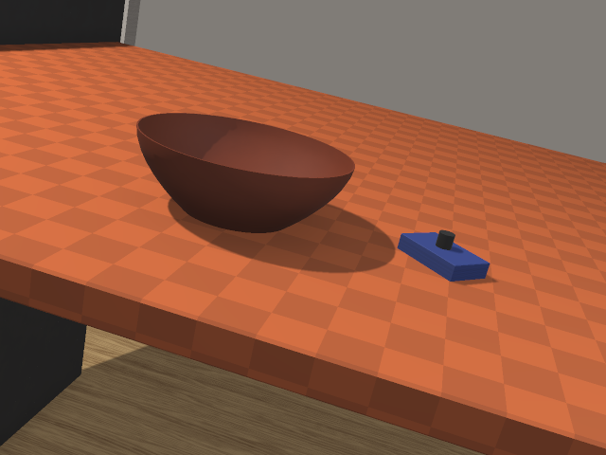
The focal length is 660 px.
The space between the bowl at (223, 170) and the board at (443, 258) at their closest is 6.7 centimeters.
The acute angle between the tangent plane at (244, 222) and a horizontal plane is 45 degrees.
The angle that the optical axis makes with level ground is 19 degrees.
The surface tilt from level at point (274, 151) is 60 degrees.
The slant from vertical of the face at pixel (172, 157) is 12 degrees.
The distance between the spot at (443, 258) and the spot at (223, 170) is 19.7 centimeters.
